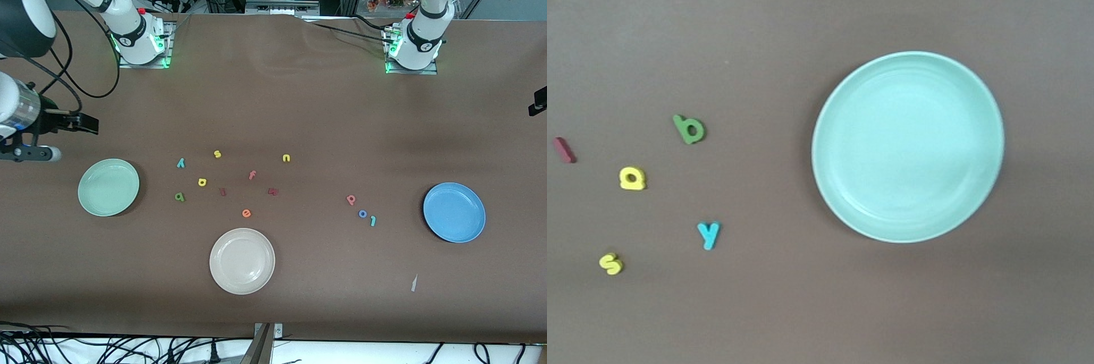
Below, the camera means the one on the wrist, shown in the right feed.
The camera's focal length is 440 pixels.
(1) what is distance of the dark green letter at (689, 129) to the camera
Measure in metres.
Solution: about 0.468 metres
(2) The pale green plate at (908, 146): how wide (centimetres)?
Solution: about 19.8 centimetres
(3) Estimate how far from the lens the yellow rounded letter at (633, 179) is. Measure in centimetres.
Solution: about 48.8 centimetres
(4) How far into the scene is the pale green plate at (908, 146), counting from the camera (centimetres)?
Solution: about 47.6 centimetres
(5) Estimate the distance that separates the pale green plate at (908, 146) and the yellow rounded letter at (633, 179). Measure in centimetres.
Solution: about 30.6 centimetres
